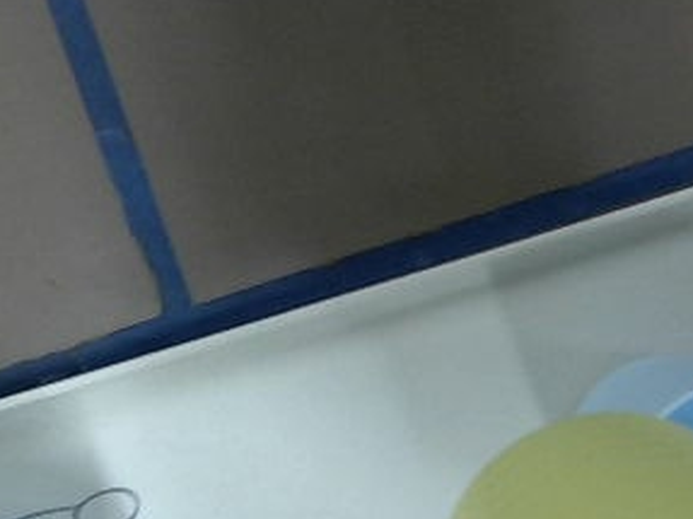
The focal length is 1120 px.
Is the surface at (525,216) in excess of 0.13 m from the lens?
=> yes
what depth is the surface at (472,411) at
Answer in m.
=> ~0.319 m
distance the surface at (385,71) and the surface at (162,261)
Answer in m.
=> ~0.082 m
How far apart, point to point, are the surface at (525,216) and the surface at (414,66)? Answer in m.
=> ~0.053 m
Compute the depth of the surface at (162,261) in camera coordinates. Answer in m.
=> ~0.317 m
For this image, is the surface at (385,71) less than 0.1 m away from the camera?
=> no
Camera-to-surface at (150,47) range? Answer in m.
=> ~0.314 m
